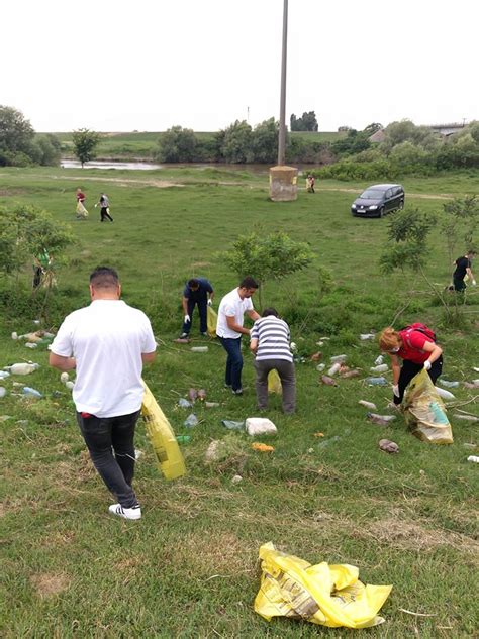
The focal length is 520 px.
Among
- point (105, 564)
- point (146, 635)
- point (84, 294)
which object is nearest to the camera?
point (146, 635)

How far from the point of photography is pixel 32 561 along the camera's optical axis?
3049 mm

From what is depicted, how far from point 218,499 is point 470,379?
4.84m

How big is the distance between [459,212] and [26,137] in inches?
2118

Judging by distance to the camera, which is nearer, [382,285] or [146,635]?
[146,635]

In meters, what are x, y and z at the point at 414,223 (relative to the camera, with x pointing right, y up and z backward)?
(2.96, 1.62, -8.78)

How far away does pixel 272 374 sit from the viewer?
6520mm

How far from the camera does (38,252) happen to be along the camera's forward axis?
29.1ft

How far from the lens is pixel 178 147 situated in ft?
222

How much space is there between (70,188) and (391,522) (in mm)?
28223

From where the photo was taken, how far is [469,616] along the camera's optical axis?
105 inches

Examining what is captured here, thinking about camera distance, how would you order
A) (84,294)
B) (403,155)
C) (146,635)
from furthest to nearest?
1. (403,155)
2. (84,294)
3. (146,635)

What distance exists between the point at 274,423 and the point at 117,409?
8.54 ft

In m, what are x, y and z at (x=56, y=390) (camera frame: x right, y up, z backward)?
(-2.25, -0.87, -6.37)

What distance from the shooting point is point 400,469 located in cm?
453

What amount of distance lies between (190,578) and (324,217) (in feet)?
64.1

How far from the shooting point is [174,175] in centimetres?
3925

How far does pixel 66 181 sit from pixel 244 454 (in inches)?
1236

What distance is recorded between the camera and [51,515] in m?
3.59

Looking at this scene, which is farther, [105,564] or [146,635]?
[105,564]

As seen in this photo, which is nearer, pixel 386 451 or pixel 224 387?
pixel 386 451

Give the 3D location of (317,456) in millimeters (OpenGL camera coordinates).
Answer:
(706, -1239, -4684)

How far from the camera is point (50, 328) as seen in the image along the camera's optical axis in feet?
30.7
